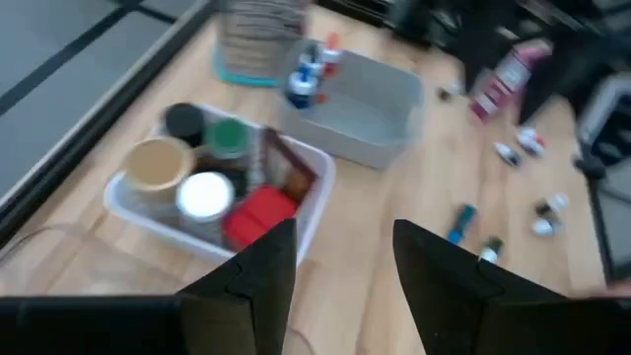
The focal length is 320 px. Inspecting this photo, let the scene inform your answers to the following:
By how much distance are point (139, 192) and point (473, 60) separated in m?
0.284

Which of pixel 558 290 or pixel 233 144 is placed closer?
pixel 233 144

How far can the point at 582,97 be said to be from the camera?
64.4 centimetres

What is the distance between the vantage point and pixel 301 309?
1.168 feet

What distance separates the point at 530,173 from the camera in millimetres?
535

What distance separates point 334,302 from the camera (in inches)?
14.44

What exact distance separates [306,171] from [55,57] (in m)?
1.841

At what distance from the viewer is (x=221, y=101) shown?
484 millimetres

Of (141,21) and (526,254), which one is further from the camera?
(141,21)

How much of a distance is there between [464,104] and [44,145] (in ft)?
5.128

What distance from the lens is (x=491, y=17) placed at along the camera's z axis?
214mm

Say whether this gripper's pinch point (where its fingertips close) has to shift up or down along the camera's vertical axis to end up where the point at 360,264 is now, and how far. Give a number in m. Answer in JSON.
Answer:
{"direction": "down", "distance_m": 0.085}

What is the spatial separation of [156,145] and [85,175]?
16.3 cm

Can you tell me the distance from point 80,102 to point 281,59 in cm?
140.7

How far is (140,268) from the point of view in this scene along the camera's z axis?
345mm

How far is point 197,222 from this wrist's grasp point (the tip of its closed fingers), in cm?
20.9

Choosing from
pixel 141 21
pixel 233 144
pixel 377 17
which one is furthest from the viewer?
pixel 141 21

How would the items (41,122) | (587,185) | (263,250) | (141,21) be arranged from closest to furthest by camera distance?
(263,250) → (587,185) → (41,122) → (141,21)

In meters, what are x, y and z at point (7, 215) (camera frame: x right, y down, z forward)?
(-0.327, 0.037, 0.333)

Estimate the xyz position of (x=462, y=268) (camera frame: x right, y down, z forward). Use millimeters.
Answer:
(31, 19, 69)

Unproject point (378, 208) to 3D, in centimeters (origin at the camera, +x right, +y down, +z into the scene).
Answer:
(8.3, 3.9, 44.2)

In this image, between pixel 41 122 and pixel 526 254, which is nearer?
pixel 526 254

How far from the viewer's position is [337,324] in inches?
13.98

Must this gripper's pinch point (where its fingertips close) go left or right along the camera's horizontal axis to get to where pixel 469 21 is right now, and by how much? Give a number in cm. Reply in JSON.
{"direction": "right", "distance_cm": 10.1}

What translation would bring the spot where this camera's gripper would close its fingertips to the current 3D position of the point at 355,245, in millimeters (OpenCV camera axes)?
(37, 63, 298)

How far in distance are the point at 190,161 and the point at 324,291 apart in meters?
0.208

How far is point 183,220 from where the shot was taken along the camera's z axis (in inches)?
11.47
